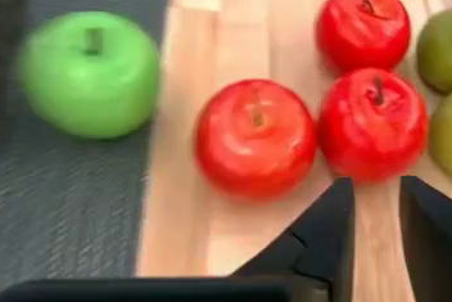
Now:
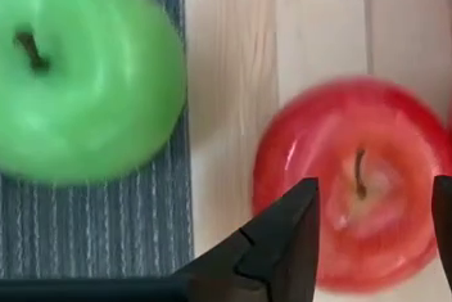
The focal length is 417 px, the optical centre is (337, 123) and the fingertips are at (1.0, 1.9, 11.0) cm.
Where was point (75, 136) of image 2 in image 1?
[99, 85]
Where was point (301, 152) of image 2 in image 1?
[224, 106]
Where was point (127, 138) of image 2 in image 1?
[125, 98]
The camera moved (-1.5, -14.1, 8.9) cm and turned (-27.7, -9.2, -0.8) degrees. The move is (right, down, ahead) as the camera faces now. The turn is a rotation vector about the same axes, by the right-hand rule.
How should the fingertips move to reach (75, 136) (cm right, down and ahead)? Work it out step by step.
Same point in image 1: (99, 85)
Lens distortion: small
With the camera's turn undone = (99, 85) rotated by (27.7, 9.2, 0.8) degrees = (151, -137)
Parallax in y = -137 - 136 = -273 px
Pixels from centre = -137 - 123 = -260 px
Depth = (focal length * move down - pixels from centre * move ahead) / parallax = (417 * (-14.1) - (-260) * 8.9) / (-273) = (-5879.7 - (-2314)) / (-273) = -3565.7 / (-273) = 13.1 cm
Right of the camera = (x - centre x) * depth / focal length = (75 - 337) * 13.1 / 417 = -8.2 cm
Down from the camera = (y - centre y) * depth / focal length = (136 - 123) * 13.1 / 417 = 0.4 cm
From the fingertips = (right, down, depth) - fingertips = (-8.2, 0.4, 13.1) - (1.0, 1.9, 11.0) = (-9.2, -1.5, 2.1) cm
Between the fingers? no
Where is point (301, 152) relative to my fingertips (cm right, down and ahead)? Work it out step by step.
Same point in image 1: (224, 106)
Lens distortion: small
With the camera's turn undone = (224, 106) rotated by (27.7, 9.2, 0.8) degrees = (285, -115)
Parallax in y = -115 - 152 = -267 px
Pixels from centre = -115 - 123 = -238 px
Depth = (focal length * move down - pixels from centre * move ahead) / parallax = (417 * (-14.1) - (-238) * 8.9) / (-267) = (-5879.7 - (-2118.2)) / (-267) = -3761.5 / (-267) = 14.1 cm
Right of the camera = (x - centre x) * depth / focal length = (301 - 337) * 14.1 / 417 = -1.2 cm
Down from the camera = (y - centre y) * depth / focal length = (152 - 123) * 14.1 / 417 = 1.0 cm
From the fingertips = (right, down, depth) - fingertips = (-1.2, 1.0, 14.1) - (1.0, 1.9, 11.0) = (-2.2, -0.9, 3.1) cm
Between the fingers? no
